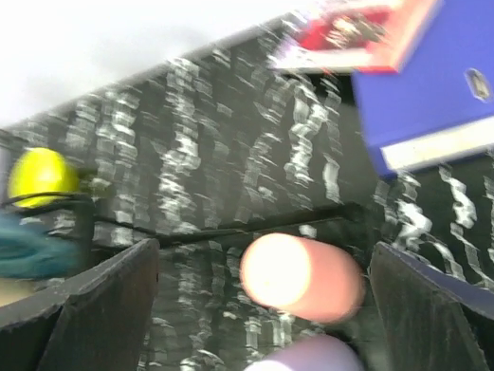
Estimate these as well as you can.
Q1. With respect to the small red-patterned booklet, is the blue binder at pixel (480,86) on the right or the left as seen in the photo? Format: JSON
A1. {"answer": "right"}

Q2. Does moving the gripper forward 0.4 meters result in the fingertips passing the blue binder? Format: JSON
A2. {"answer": true}

